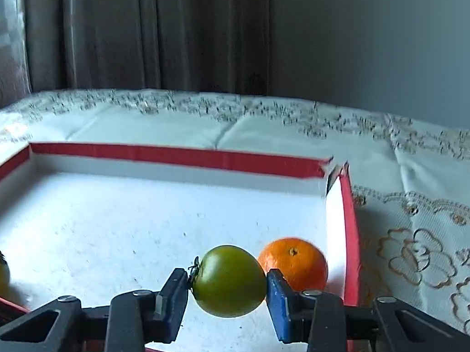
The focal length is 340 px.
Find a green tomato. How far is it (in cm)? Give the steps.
Position in the image: (228, 281)
Endpoints: (228, 245), (228, 317)
Apparent size = 317 - 245 = 72 px
Physical size ≈ 2.9 cm
Distance from the camera = focal length * physical size / apparent size = 340 * 2.9 / 72 = 13.7 cm
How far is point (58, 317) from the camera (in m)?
0.076
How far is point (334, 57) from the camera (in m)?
1.034
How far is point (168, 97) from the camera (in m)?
0.544
